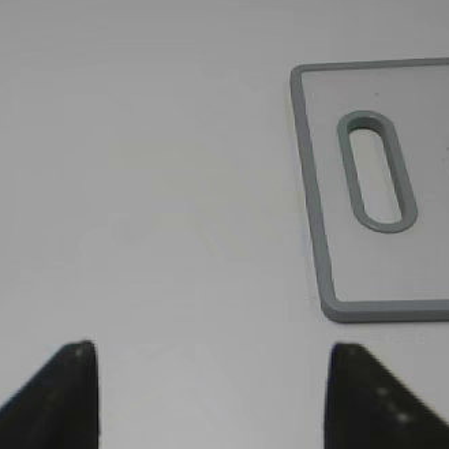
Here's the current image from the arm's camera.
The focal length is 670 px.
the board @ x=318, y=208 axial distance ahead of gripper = 308 millimeters
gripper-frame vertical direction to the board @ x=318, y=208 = down
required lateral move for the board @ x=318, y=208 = right
